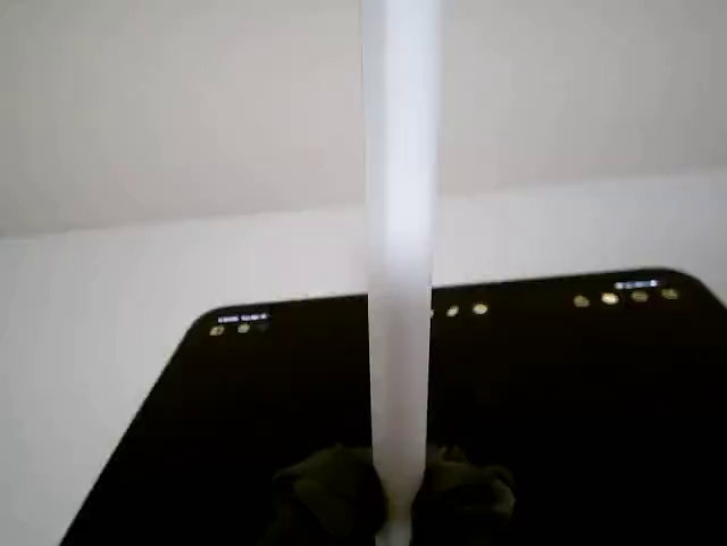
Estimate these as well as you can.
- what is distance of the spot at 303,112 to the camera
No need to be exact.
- 25 centimetres
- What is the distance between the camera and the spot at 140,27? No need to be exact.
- 24 centimetres
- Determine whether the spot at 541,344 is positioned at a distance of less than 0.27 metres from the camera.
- yes
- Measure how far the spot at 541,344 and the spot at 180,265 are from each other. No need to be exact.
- 21 centimetres
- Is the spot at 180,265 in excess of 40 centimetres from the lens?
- no
